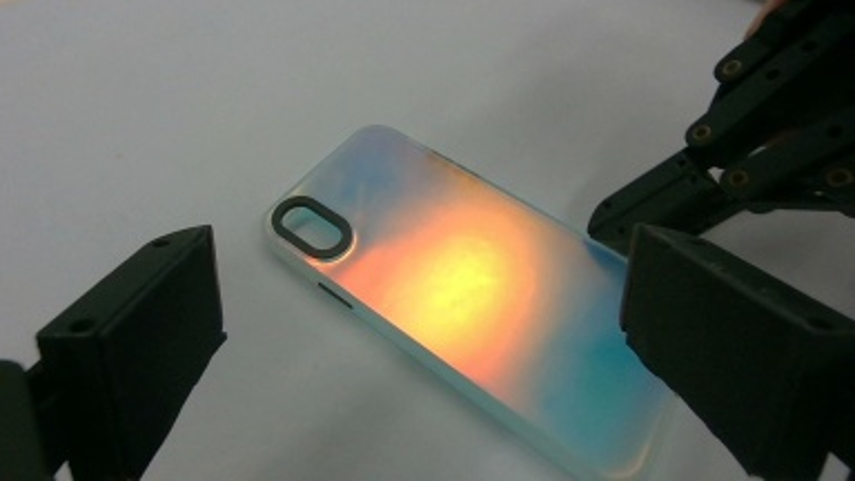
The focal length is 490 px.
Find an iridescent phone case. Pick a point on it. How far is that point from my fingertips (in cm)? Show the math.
Where the fingertips would meet: pixel (424, 246), depth ≈ 11.4 cm
Iridescent phone case: pixel (466, 275), depth ≈ 18.0 cm
Forward = object depth − fingertip depth = 18.0 − 11.4 = 6.6 cm
Right of the fingertips ≈ 2.1 cm
Down from the fingertips ≈ 1.5 cm
Distance = √(forward² + right² + down²) = √(6.6² + 2.1² + 1.5²) = 7.1 cm
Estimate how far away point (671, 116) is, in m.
0.232
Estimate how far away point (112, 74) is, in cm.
24.2
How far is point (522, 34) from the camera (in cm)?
27.1
